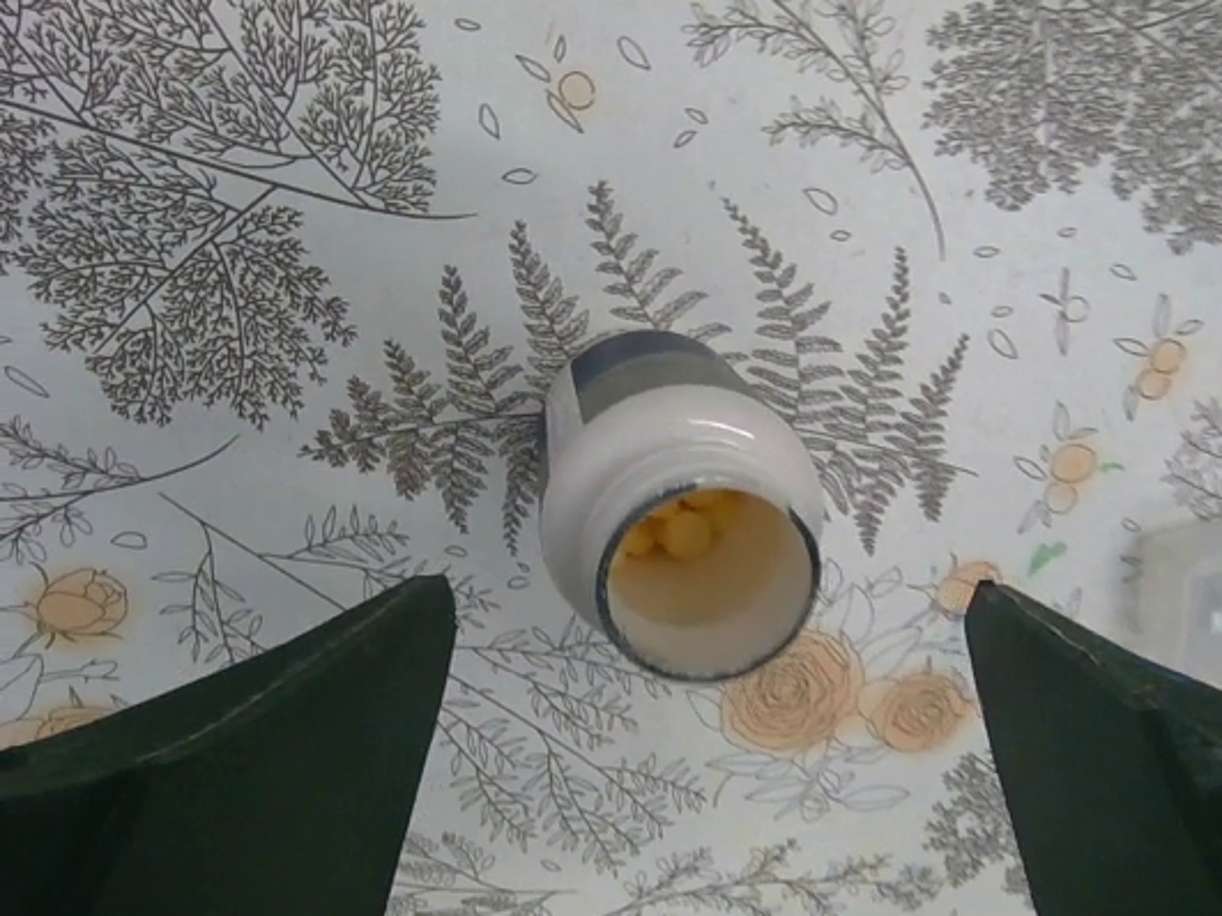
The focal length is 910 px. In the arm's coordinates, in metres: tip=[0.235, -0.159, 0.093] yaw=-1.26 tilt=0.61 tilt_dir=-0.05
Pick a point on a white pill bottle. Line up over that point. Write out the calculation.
White pill bottle: pixel (657, 431)
Where the gripper would land: (704, 595)
Error right in the image ≈ -0.008 m
Error up in the image ≈ 0.029 m
Image right, in the arm's axes = (cos(yaw), sin(yaw)) = (cos(-1.26), sin(-1.26)) = (0.306, -0.952)
Image up, in the arm's axes = (-sin(yaw), cos(yaw)) = (0.952, 0.306)
Move = error right × image right + error up × image up = -0.008 × (0.306, -0.952) + 0.029 × (0.952, 0.306) = (0.025, 0.016) m
New position = tip + move = (0.235, -0.159) + (0.025, 0.016) = (0.260, -0.143) m
Length of the move = √(0.025² + 0.016²) = 0.030 m
Lined up before moving (within 0.02 m)? 0.030 ≥ 0.02, so no
